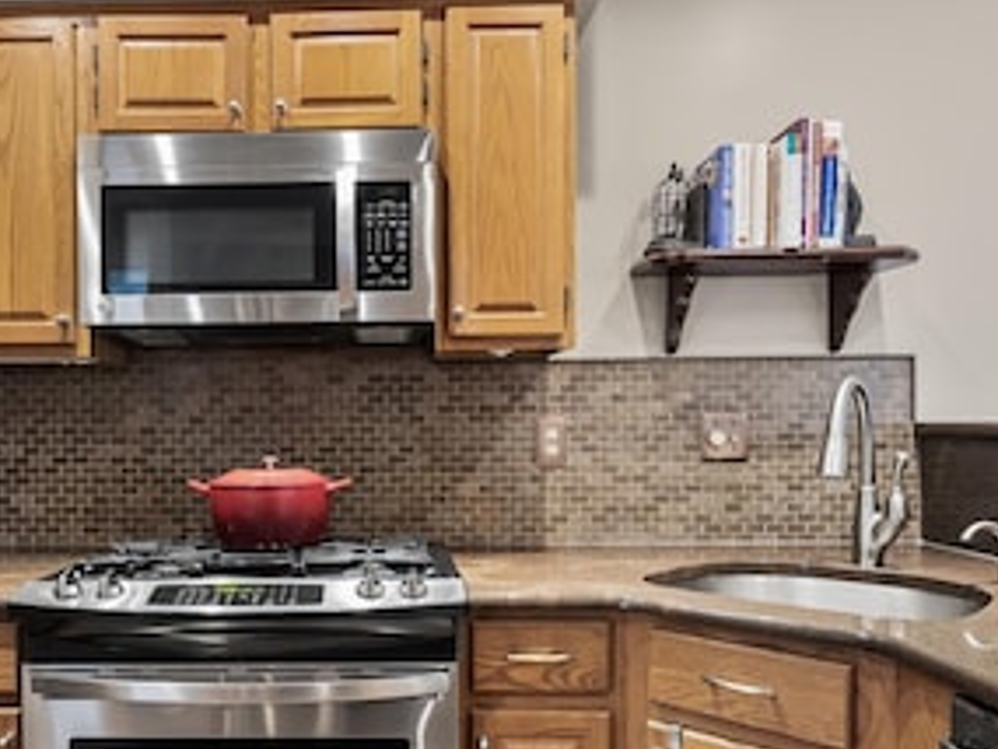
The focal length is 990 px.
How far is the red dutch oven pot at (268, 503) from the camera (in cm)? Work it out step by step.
Edge pixels: (187, 488), (351, 481)
Actual size ≈ 35.2 cm
Size in pixels = √((351 − 187)² + (488 − 481)²) = 164 px
Depth = focal length × actual size ÷ size in pixels = 990 × 35.2 ÷ 164 = 212.5 cm
